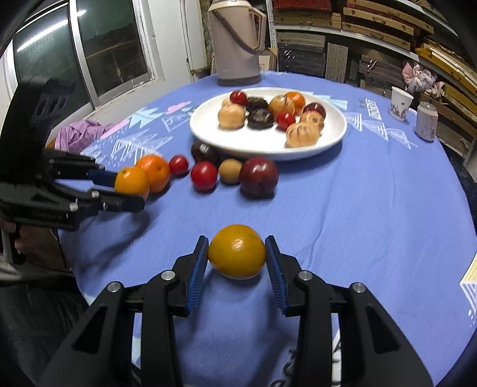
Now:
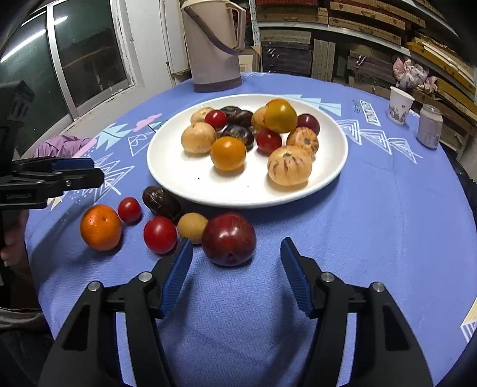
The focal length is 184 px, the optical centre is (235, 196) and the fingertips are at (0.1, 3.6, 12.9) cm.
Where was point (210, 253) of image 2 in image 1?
[245, 184]
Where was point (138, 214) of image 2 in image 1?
[185, 168]
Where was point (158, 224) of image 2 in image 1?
[204, 167]
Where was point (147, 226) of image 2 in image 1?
[195, 169]
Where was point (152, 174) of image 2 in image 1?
[196, 136]
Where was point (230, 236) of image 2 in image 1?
[261, 170]
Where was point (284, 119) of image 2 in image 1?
[297, 104]
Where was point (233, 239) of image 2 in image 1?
[263, 171]
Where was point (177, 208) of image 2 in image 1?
[218, 159]
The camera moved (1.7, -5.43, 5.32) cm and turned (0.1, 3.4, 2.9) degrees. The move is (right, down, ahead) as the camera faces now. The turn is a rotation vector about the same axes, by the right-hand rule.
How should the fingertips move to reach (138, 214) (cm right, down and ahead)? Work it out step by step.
In image 1: (185, 168)
Lens distortion: too large to triangulate
Estimated depth ≈ 17.3 cm
Right of the camera ≈ -10.2 cm
Down from the camera ≈ 2.0 cm
From the fingertips = (right, down, depth) - fingertips = (-10.2, 2.0, 17.3) - (0.1, 3.6, 12.9) = (-10.3, -1.6, 4.4) cm
Would closing now pinch that exact spot? no
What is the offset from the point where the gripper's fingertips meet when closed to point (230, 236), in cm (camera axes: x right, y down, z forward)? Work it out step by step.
In image 1: (261, 170)
Lens distortion: small
Without the rotation = (261, 170) rotated by (-0.1, -3.4, -2.9) degrees = (249, 169)
Shift in y = 169 - 236 = -67 px
Pixels from centre = 169 - 196 = -27 px
Depth = (focal length × move down - pixels from centre × move ahead) / shift = (184 × (-5.43) - (-27) × 5.32) / (-67) = (-999.12 - (-143.64)) / (-67) = -855.48 / (-67) = 12.8 cm
Right of the camera = (x - centre x) × depth / focal length = (230 - 235) × 12.8 / 184 = -0.3 cm
Down from the camera = (y - centre y) × depth / focal length = (236 - 196) × 12.8 / 184 = 2.8 cm
From the fingertips = (right, down, depth) - fingertips = (-0.3, 2.8, 12.8) - (0.1, 3.6, 12.9) = (-0.4, -0.8, -0.1) cm
Would closing now pinch that exact spot? yes
